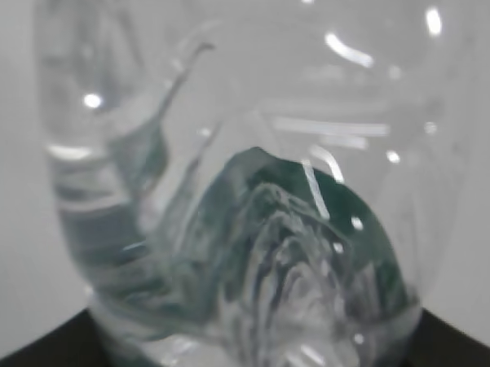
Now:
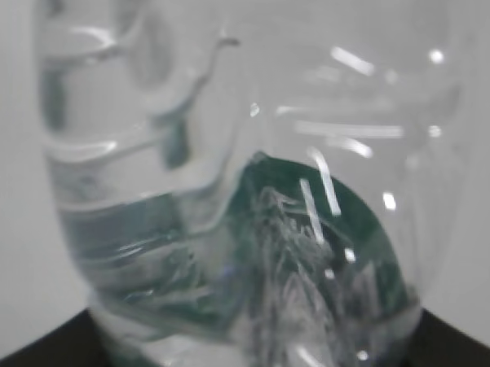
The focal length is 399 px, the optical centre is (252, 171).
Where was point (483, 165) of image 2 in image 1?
out of view
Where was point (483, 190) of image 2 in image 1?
out of view
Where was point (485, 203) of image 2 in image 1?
out of view
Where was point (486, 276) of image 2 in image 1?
out of view
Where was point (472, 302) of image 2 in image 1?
out of view
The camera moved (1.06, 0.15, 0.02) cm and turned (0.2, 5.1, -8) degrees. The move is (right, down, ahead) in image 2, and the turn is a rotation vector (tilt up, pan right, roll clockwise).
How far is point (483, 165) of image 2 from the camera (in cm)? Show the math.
Same point in image 1: out of view, so can't triangulate
Depth by eye ≈ 28.8 cm
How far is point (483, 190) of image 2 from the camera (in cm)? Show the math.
Same point in image 1: out of view, so can't triangulate
Depth by eye ≈ 28.5 cm
